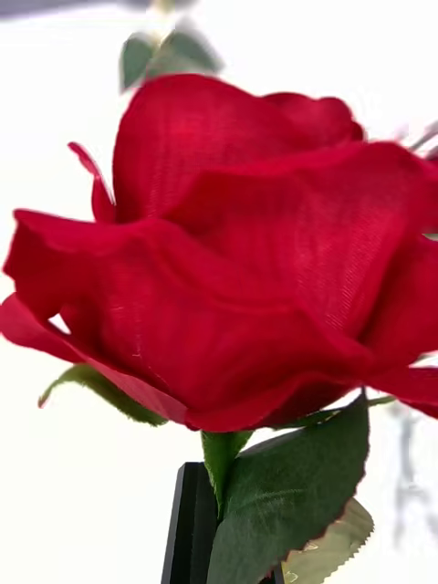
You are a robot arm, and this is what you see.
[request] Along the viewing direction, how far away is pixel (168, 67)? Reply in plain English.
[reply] The range from the camera to pixel (168, 67) is 29.7 cm.
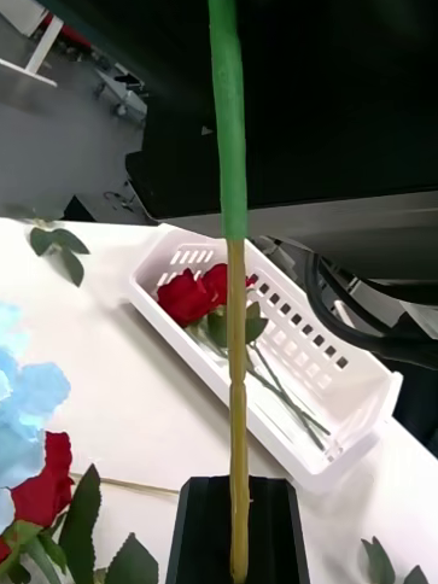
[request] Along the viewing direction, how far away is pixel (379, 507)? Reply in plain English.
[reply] The range from the camera to pixel (379, 507) is 62.9 cm.
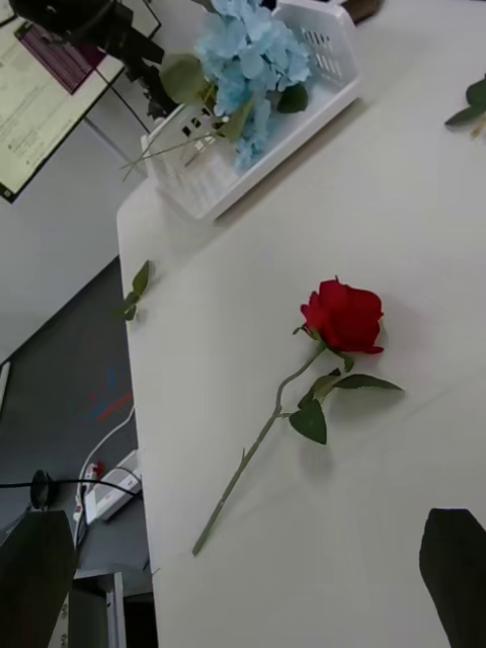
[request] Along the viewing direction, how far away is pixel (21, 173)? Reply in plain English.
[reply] The range from the camera to pixel (21, 173) is 174.9 cm.
